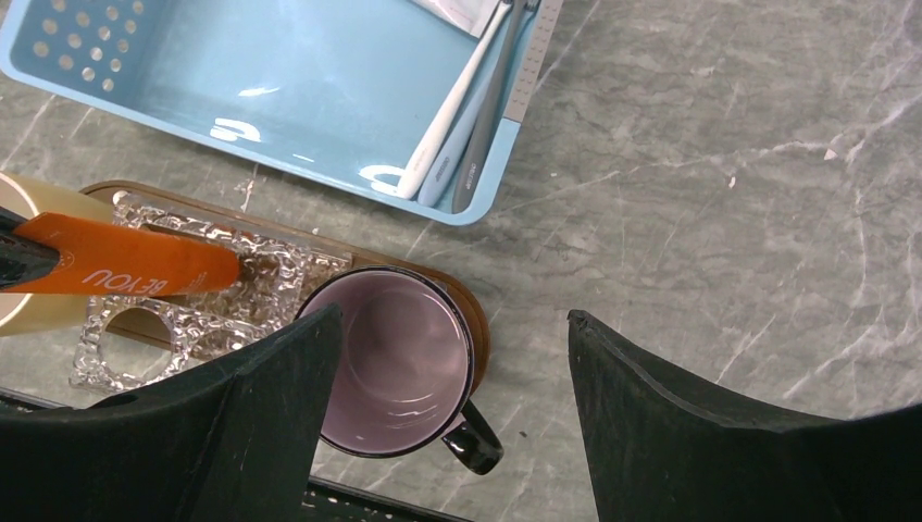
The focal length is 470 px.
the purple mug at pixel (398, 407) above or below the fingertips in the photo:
Below
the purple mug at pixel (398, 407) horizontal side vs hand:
Left
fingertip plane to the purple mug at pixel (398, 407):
3.4 cm
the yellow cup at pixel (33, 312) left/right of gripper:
Left
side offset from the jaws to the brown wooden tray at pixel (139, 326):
Left: 21.3 cm
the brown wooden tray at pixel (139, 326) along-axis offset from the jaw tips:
8.2 cm
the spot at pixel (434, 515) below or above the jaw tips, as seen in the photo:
Below
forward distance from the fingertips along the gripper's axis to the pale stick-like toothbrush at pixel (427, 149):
19.0 cm
